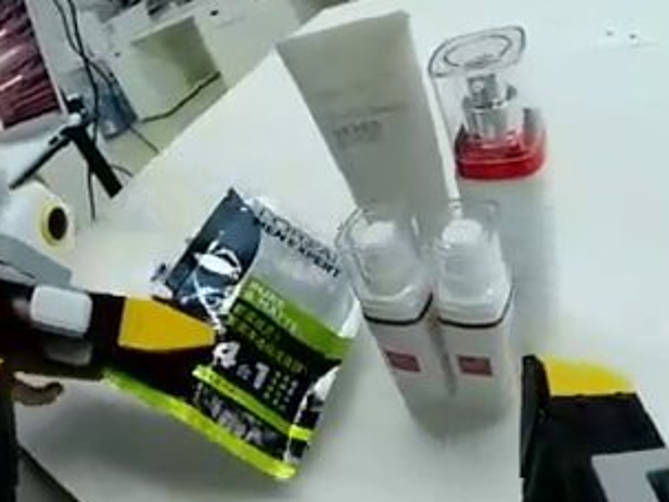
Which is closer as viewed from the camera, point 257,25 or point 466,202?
point 466,202

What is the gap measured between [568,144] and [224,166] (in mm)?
421

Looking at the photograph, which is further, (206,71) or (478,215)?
(206,71)

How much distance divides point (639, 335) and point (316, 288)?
195 mm

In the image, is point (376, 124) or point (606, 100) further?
point (606, 100)

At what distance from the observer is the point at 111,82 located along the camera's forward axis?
345.3 centimetres

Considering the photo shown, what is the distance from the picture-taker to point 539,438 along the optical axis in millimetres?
86

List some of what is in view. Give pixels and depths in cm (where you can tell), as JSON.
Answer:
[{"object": "glossy pouch", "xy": [263, 335], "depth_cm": 25.5}, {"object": "clear-capped pump bottle", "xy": [489, 120]}, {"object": "flat-sided white tube", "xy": [365, 96], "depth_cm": 18.7}]

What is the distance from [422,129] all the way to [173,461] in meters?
0.25

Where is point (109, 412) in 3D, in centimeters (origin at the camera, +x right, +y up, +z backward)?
(-16.7, -13.3, -32.0)

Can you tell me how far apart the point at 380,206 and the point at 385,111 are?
0.04 m

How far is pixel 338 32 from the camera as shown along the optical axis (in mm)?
174

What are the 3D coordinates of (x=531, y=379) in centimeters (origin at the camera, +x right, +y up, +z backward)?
(4.7, -3.2, -10.2)

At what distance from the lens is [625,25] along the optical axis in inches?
18.18

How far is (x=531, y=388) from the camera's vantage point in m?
0.10

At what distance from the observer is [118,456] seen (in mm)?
283

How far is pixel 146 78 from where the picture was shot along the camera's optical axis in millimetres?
3364

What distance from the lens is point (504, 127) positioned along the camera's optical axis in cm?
16.8
